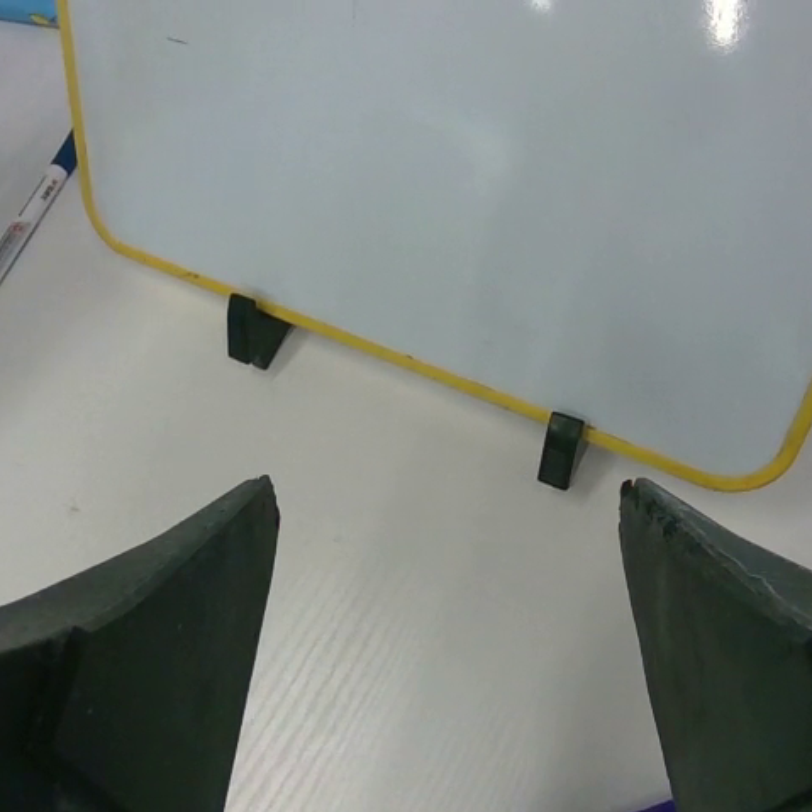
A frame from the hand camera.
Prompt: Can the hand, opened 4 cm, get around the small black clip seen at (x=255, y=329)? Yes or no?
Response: yes

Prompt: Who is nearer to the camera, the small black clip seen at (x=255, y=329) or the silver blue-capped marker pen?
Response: the small black clip

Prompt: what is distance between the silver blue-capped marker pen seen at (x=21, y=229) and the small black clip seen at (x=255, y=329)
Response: about 18.5 cm

